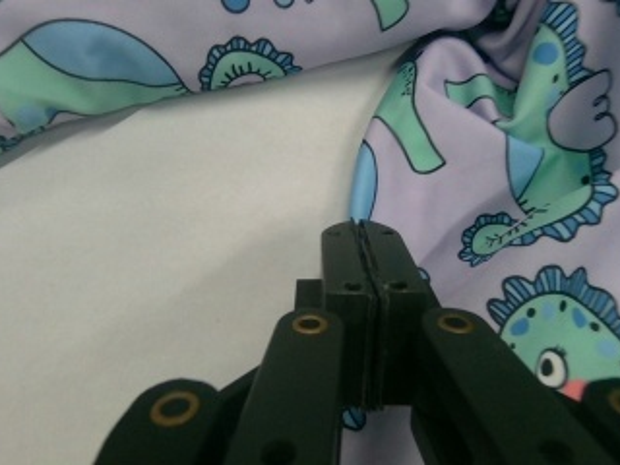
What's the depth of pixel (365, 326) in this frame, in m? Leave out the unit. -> 0.075
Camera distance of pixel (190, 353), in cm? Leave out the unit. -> 10.1
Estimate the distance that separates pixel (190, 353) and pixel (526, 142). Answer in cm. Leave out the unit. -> 11.1
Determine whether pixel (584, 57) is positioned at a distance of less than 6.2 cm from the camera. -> No
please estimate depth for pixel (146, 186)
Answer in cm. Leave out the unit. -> 11.6
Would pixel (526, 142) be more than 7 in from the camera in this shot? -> No
